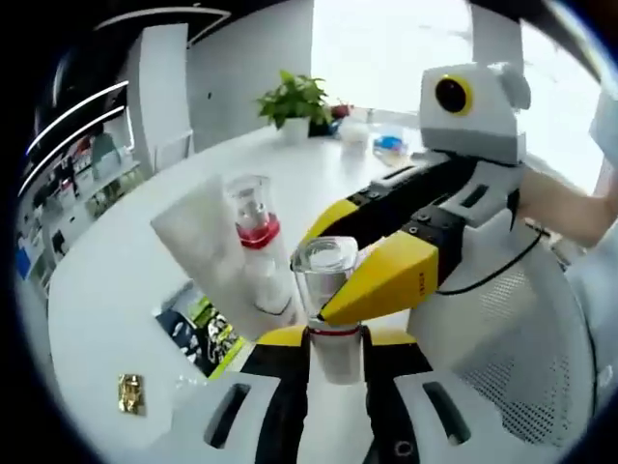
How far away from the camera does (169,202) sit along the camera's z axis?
1.587 ft

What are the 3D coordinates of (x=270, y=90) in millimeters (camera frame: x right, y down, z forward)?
(-689, -1761, 1914)

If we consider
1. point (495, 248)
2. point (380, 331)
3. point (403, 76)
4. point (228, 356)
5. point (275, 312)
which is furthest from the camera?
point (403, 76)

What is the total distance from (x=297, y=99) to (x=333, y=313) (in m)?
0.941

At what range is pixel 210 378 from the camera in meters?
0.161

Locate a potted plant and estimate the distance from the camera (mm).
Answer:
(293, 101), 745 mm

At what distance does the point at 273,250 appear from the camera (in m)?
0.171

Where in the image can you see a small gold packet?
[127, 393]

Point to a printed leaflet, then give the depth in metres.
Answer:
(198, 333), 0.202 metres

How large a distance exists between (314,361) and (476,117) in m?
0.254

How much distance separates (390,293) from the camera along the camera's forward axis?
0.069 metres

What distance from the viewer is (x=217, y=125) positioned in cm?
231.1

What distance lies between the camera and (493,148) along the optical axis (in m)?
0.080

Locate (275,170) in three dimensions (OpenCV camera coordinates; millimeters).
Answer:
(-167, -212, 609)

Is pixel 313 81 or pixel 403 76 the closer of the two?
pixel 313 81

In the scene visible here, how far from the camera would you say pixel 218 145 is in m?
1.027

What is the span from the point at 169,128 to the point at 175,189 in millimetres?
2152

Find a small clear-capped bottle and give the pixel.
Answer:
(316, 283)

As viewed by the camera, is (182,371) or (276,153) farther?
(276,153)

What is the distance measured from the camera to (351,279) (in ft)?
0.243

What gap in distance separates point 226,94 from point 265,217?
2948 millimetres
